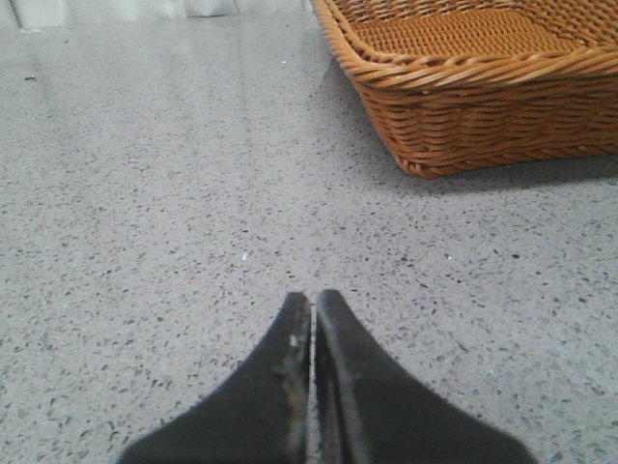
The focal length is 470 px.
camera range gap the point at (272, 152) over the point at (79, 288) - 8.9 cm
more distant of the point at (487, 350) / the point at (217, 218) - the point at (217, 218)
depth to the point at (495, 150) - 23.5 cm
closer: the point at (401, 193) or the point at (356, 83) - the point at (356, 83)
